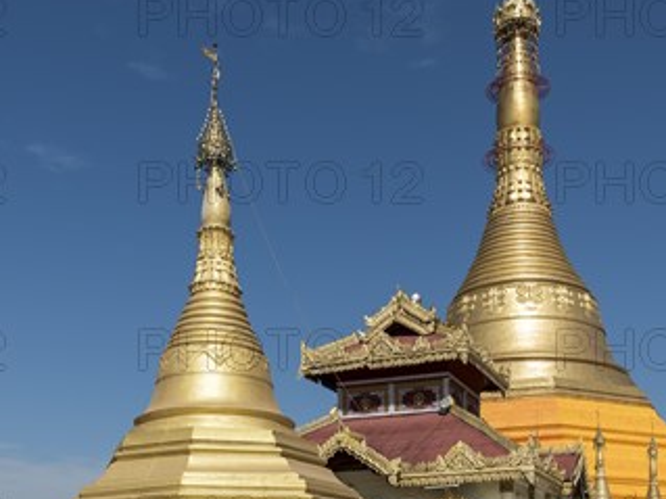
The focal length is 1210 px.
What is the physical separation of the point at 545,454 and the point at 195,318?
54.9 feet

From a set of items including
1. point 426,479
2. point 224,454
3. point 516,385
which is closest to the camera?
point 224,454

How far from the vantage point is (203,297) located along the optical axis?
96.0 ft

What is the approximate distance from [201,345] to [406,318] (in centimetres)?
1424

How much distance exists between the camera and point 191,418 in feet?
89.5

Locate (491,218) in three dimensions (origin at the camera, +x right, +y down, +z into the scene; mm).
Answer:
(8190, -1609, 62335)

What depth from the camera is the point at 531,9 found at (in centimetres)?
6688

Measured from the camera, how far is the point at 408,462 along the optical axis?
1435 inches

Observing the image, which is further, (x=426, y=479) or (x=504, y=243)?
(x=504, y=243)

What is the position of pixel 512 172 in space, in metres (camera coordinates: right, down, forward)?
(9.36, -4.02, 63.01)

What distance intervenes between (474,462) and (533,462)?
5.66 ft

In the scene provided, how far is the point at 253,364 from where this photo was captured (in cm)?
2871

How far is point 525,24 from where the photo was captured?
66.4m

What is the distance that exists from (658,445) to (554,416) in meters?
7.03

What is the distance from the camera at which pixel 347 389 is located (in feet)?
138

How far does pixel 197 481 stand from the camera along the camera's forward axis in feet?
83.0

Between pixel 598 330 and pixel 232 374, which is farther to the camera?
pixel 598 330

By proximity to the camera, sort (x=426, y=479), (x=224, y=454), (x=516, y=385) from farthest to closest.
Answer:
(x=516, y=385) → (x=426, y=479) → (x=224, y=454)

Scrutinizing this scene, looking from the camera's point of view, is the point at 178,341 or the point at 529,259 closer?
the point at 178,341

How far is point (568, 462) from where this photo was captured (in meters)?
43.9

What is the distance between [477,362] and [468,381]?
1388 mm

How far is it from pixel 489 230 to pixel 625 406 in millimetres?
11571

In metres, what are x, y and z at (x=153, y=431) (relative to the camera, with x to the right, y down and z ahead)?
(-4.09, 4.15, 27.57)
